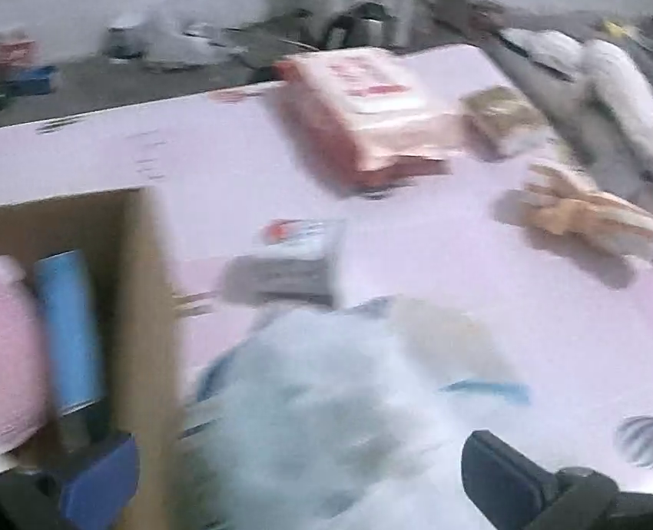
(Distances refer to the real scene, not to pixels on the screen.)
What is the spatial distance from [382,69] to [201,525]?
44.2 centimetres

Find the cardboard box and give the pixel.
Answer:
(148, 319)

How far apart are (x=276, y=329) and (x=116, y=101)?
1375mm

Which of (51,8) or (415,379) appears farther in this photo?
(51,8)

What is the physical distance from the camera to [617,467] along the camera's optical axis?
0.326 meters

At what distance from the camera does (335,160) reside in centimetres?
48.7

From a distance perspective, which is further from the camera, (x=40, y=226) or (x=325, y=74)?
(x=325, y=74)

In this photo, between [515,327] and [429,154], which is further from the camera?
[429,154]

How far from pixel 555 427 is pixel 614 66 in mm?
384

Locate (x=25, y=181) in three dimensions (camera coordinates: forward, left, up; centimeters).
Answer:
(49.8, 28.6, 8.5)

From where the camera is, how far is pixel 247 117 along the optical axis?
56.0cm

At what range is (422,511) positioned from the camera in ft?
0.615

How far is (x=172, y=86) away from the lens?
1475 mm

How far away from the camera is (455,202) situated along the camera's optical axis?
481 mm

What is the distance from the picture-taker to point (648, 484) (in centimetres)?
31.7

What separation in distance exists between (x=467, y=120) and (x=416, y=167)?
112 mm

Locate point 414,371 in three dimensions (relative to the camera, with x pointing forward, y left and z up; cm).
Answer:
(23.7, -3.7, -4.4)

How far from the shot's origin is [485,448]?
123 mm
